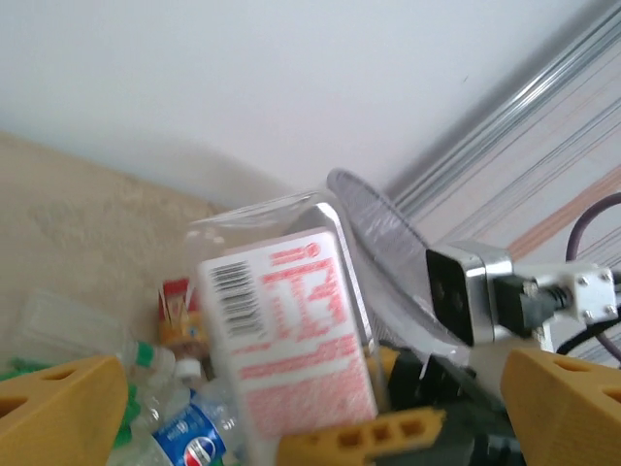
Between pixel (x=255, y=416) and pixel (x=345, y=66), the lens is nearest to pixel (x=255, y=416).
As far as I can tell, pixel (x=61, y=317) is 34 centimetres from the camera.
The photo places pixel (x=343, y=362) at a depth of 14 centimetres.
From the lens, pixel (x=527, y=163) is about 80 centimetres away.
The photo places pixel (x=550, y=423) at a depth of 7 centimetres.
